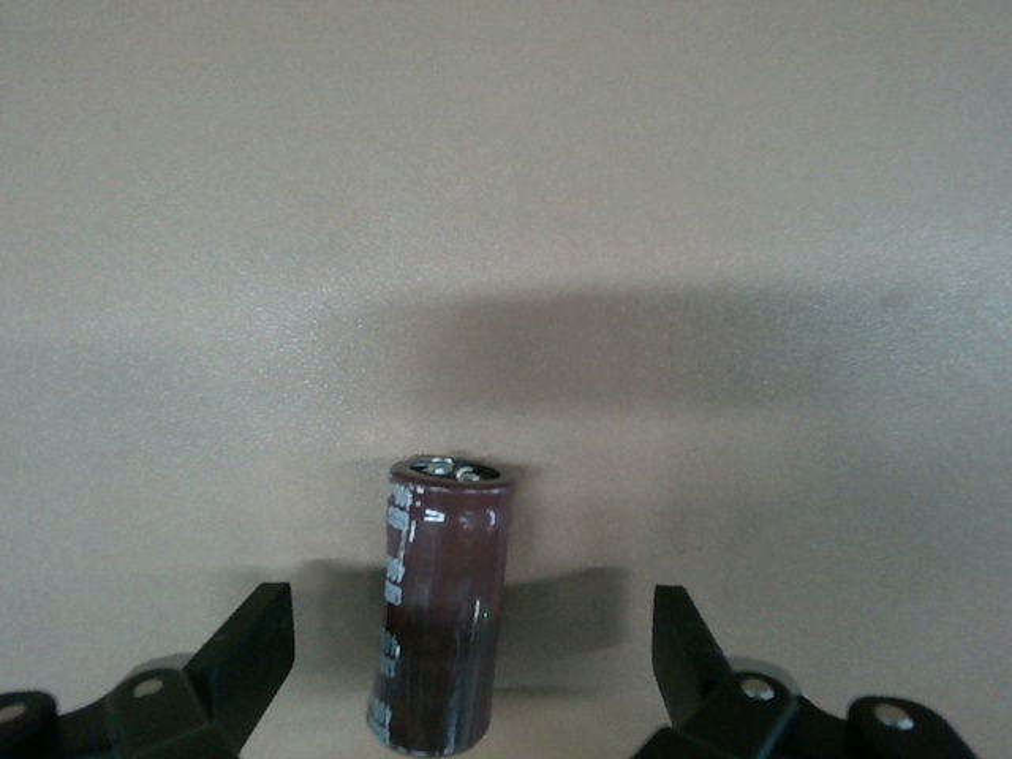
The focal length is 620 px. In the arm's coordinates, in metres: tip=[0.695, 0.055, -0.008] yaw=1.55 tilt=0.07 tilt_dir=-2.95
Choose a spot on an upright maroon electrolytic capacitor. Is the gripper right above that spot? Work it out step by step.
Upright maroon electrolytic capacitor: at (438, 623)
Going straight down, the gripper lands at: (472, 617)
Offset right in the image ~ -0.005 m
Offset up in the image ~ 0.011 m
Image right, in the arm's axes = (cos(yaw), sin(yaw)) = (cos(1.55), sin(1.55)) = (0.021, 1.000)
Image up, in the arm's axes = (-sin(yaw), cos(yaw)) = (-1.000, 0.021)
Move = offset right * image right + offset up * image up = -0.005 * (0.021, 1.000) + 0.011 * (-1.000, 0.021) = (-0.011, -0.005) m
Goal = tip + move = (0.695, 0.055) + (-0.011, -0.005) = (0.684, 0.050) m
Distance to move = sqrt((-0.011)**2 + (-0.005)**2) = 0.012 m
Lined up (within 0.02 m)? 0.012 < 0.02, so yes
